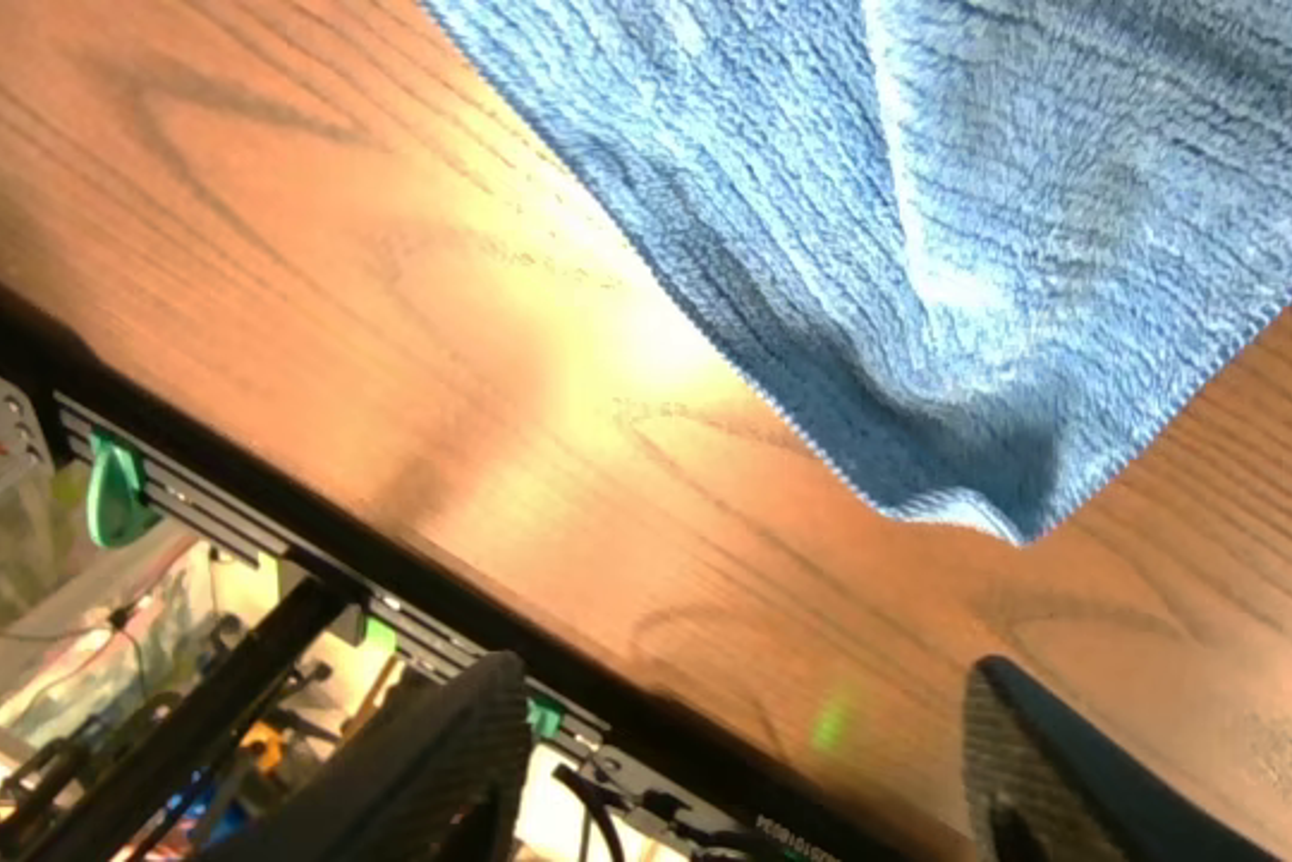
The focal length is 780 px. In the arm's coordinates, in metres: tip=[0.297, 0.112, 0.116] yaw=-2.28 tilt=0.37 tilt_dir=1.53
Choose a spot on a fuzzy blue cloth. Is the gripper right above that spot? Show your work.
Fuzzy blue cloth: at (977, 207)
Spot straight below the gripper: (891, 272)
Offset right in the image: about 0.016 m
Offset up in the image: about 0.021 m
Image right, in the arm's axes = (cos(yaw), sin(yaw)) = (cos(-2.28), sin(-2.28)) = (-0.651, -0.759)
Image up, in the arm's axes = (-sin(yaw), cos(yaw)) = (0.759, -0.651)
Move = offset right * image right + offset up * image up = 0.016 * (-0.651, -0.759) + 0.021 * (0.759, -0.651) = (0.006, -0.026) m
Target = tip + move = (0.297, 0.112) + (0.006, -0.026) = (0.303, 0.086) m
Distance to move = sqrt(0.006^2 + (-0.026)^2) = 0.027 m
Lined up (within 0.02 m)? 0.027 >= 0.02, so no
